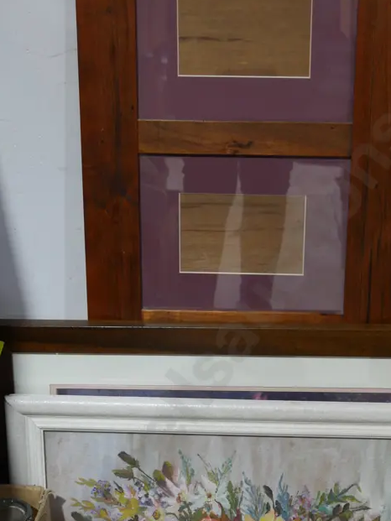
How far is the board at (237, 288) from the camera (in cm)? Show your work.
Opposite edges: (141, 234), (346, 234)
True size ≈ 24.3 cm
Apparent size = 346 − 141 = 205 px
Focal length ≈ 1090 px
Distance = focal length × true size / apparent size = 1090 × 24.3 / 205 = 129.2 cm
